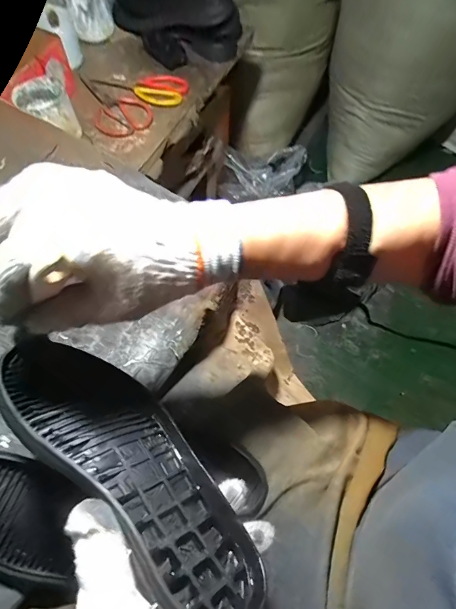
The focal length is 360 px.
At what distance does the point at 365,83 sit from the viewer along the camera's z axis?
1.244 metres

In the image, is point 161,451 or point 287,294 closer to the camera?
point 161,451

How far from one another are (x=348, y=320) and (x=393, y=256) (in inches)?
33.10

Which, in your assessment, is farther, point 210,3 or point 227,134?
point 227,134

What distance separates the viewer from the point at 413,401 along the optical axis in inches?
36.63

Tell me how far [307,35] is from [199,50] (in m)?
0.514

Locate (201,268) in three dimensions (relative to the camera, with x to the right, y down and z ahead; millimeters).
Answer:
(-18, -23, 265)

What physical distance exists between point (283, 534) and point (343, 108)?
1.401 m

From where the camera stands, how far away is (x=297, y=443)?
1.355 feet

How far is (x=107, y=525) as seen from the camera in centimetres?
19.4

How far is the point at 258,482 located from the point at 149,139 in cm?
64.4

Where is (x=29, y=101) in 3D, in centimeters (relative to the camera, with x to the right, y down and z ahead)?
(-35.1, -35.1, 71.9)

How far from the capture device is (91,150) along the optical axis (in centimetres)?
67.5

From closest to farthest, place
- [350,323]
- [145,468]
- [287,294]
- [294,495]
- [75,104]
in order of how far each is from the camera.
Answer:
[145,468] < [287,294] < [294,495] < [75,104] < [350,323]

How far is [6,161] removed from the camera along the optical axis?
0.637m

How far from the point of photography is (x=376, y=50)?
3.826 ft

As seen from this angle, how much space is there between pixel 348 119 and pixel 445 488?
1378mm

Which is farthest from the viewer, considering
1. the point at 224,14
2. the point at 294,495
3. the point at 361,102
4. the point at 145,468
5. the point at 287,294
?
the point at 361,102

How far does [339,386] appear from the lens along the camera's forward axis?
97.6 centimetres

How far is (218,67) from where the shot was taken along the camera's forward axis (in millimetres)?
904

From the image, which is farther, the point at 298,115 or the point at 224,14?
the point at 298,115

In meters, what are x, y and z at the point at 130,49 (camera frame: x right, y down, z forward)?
(-0.218, -0.565, 0.928)

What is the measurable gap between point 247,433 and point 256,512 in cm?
9.1
